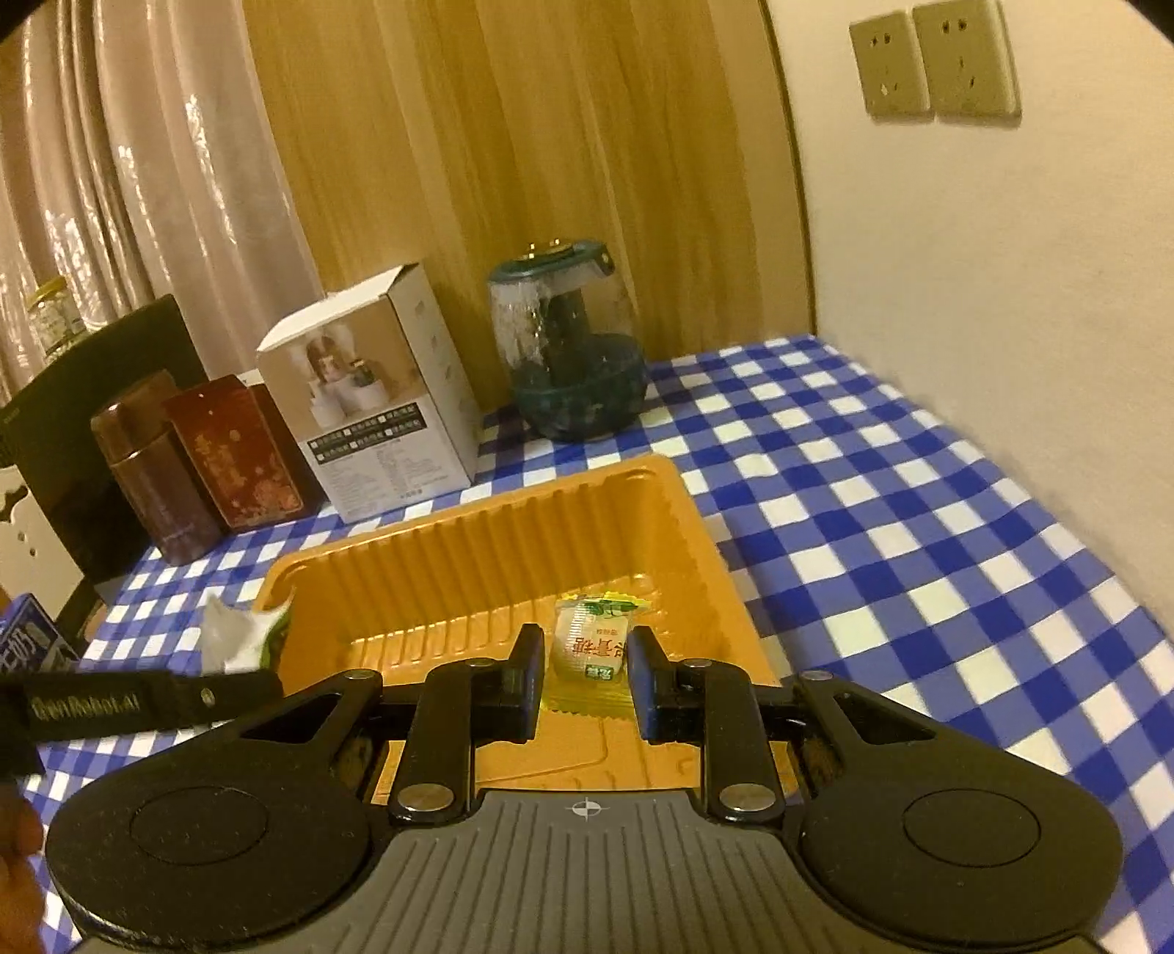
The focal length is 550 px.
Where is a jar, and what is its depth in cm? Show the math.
Location: (569, 346)
Edge pixels: (502, 358), (633, 324)
Apparent span = sqrt((633 - 502)**2 + (358 - 324)**2) = 135 px
Actual span ~ 11.3 cm
Depth = focal length * actual span / apparent span = 550 * 11.3 / 135 = 46.0 cm
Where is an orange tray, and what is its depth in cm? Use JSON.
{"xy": [401, 601], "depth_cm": 33.4}
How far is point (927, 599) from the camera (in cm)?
25.9
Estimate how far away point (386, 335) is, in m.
0.383
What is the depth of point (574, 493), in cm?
31.5
